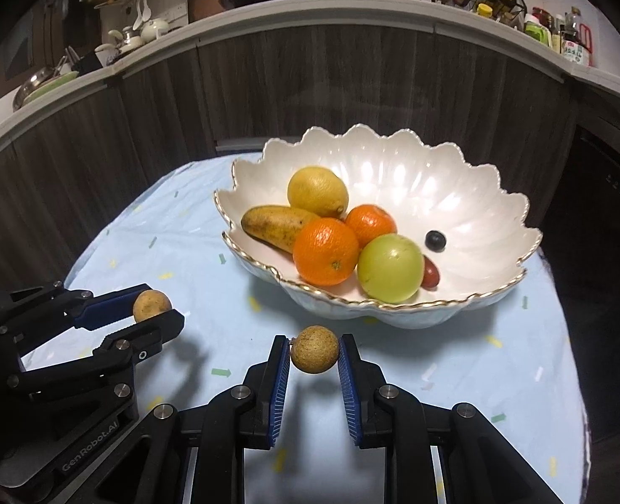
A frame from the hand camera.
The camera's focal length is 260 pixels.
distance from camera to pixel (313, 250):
172 millimetres
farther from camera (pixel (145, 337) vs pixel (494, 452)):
Pixel (145, 337)
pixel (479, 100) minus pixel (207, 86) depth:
-144 millimetres
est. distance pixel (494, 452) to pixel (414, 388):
109 millimetres
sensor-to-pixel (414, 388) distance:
139 millimetres
